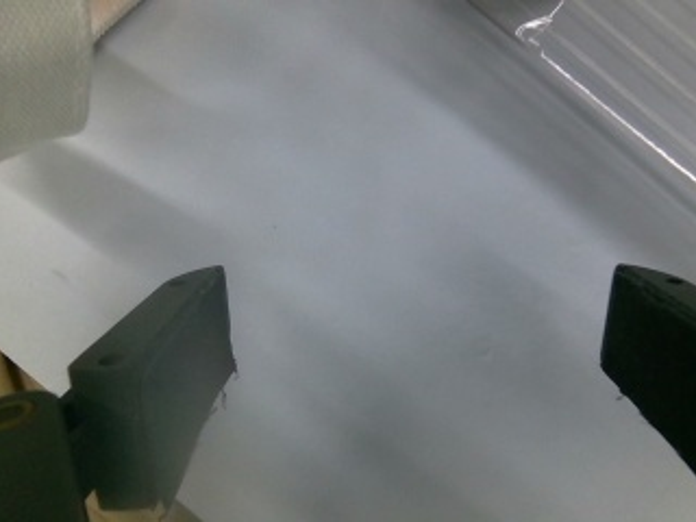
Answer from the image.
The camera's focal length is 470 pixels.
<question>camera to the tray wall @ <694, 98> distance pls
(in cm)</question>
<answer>approx. 13 centimetres</answer>
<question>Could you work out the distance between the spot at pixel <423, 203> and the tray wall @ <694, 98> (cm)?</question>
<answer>approx. 8 centimetres</answer>
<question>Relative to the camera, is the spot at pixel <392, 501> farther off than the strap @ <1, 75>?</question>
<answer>yes</answer>
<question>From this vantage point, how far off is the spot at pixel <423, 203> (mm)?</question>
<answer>approx. 144 millimetres</answer>
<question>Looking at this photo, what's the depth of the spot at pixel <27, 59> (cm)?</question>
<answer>approx. 9 centimetres</answer>
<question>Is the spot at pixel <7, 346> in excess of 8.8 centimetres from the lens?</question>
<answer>yes</answer>
